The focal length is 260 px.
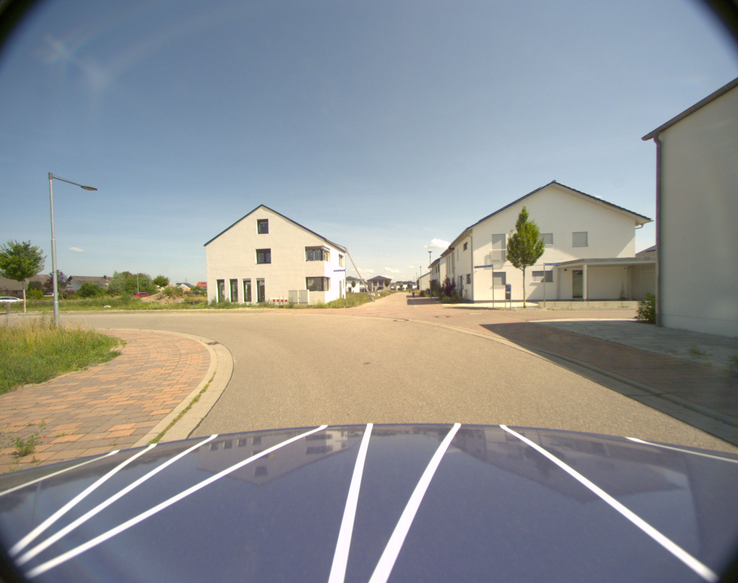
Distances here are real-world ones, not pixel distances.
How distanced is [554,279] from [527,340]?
16108mm

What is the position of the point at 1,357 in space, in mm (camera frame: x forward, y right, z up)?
(5298, -7538, -1298)

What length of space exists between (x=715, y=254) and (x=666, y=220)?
1.70 m

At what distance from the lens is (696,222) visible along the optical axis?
6.93 metres

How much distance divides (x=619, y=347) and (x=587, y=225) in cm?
1820

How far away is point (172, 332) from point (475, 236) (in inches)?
813

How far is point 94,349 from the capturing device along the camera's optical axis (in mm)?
7021

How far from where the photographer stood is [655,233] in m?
8.04

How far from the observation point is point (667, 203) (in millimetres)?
7688

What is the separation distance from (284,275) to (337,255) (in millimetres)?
6179

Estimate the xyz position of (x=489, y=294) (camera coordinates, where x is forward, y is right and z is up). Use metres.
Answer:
(20.90, 9.57, -0.03)

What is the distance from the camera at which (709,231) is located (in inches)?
261

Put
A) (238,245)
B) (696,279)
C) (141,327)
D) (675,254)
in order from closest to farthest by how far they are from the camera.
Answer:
(696,279), (675,254), (141,327), (238,245)

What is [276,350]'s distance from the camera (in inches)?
307

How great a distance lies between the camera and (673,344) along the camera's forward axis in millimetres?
6425

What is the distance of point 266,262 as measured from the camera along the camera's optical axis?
2474 cm

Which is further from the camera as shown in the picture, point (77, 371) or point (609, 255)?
point (609, 255)

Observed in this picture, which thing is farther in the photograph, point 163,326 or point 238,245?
point 238,245

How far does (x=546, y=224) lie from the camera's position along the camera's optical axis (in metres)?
20.1

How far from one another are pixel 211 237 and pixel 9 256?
42.7 feet

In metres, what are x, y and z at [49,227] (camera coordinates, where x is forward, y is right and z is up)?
(10.18, -12.63, 2.64)

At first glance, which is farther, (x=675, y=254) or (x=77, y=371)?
(x=675, y=254)

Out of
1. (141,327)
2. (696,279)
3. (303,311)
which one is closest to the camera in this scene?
(696,279)
